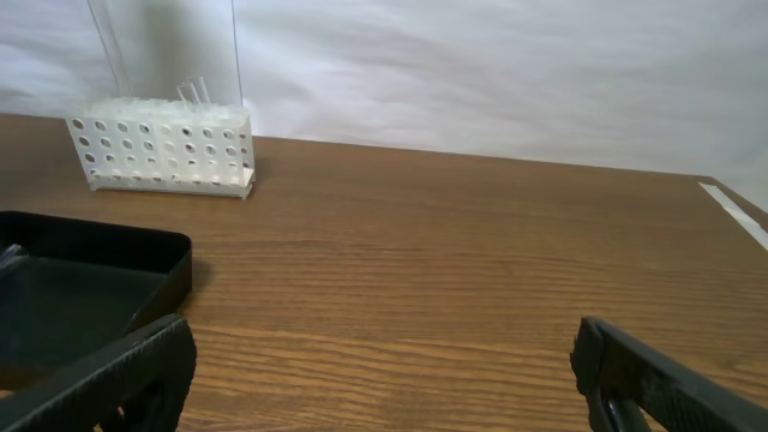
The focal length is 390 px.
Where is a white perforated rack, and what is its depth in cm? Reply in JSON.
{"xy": [156, 144], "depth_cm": 43.2}
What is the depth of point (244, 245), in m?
0.393
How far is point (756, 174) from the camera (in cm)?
64.3
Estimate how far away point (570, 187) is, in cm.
56.8
